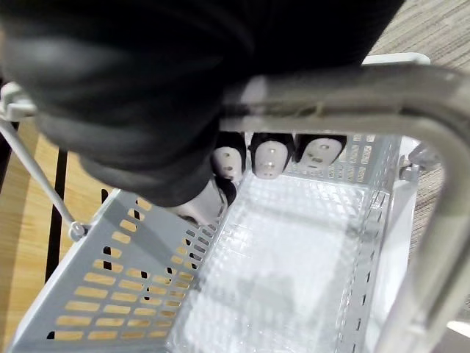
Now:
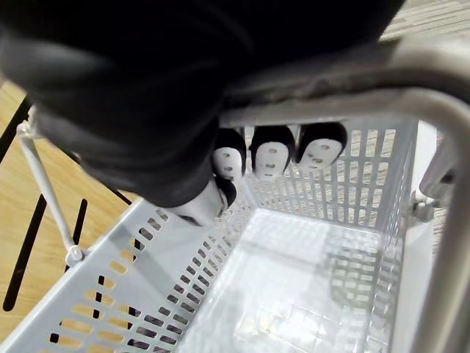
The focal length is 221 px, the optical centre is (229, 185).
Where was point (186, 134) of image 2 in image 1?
on the gripper
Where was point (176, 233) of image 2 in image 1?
hidden
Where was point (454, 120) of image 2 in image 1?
on the gripper
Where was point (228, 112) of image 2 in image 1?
on the gripper
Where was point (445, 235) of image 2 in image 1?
on the gripper
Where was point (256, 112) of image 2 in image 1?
on the gripper
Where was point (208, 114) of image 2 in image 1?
on the gripper
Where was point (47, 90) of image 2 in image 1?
on the gripper
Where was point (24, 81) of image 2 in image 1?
on the gripper
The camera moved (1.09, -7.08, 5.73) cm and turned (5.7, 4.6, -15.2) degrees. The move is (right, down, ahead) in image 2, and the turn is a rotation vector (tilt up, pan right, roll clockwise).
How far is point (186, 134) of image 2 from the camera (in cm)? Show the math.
Match in image 1: it moves with the camera, so can't triangulate
Estimated depth ≈ 6.2 cm
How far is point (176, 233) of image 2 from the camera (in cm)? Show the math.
Match in image 1: hidden, so can't triangulate
Estimated depth ≈ 26.8 cm
